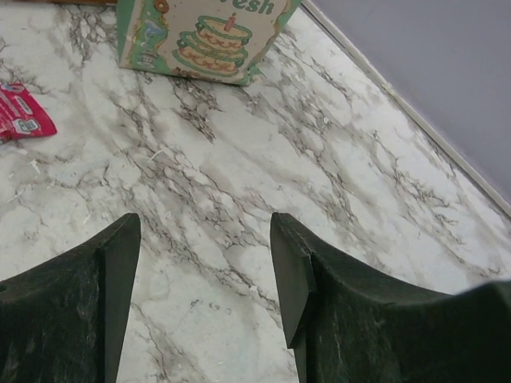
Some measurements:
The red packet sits 35.6 cm from the gripper's fingertips.
